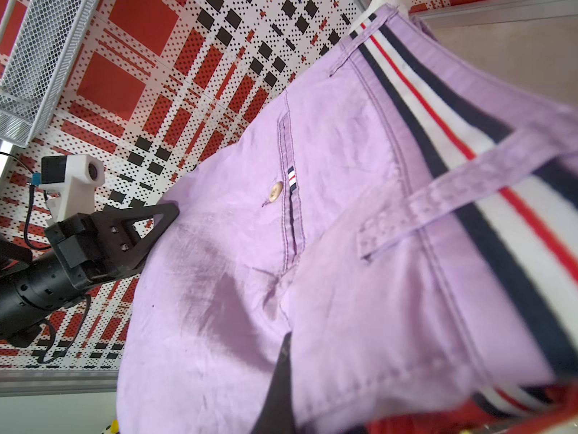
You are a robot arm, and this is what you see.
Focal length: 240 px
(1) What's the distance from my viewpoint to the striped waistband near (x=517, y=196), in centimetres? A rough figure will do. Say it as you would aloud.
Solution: Five centimetres
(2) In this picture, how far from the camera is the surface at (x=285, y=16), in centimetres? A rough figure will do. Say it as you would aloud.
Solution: Forty-five centimetres
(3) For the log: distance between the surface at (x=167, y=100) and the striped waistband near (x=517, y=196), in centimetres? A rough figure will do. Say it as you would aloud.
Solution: Fifty-two centimetres
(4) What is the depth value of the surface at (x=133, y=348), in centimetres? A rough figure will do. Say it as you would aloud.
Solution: Twenty centimetres
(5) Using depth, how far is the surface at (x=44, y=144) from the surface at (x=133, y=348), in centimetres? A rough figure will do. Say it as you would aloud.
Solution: Forty-one centimetres
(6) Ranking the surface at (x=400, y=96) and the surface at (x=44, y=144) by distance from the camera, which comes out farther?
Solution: The surface at (x=44, y=144)
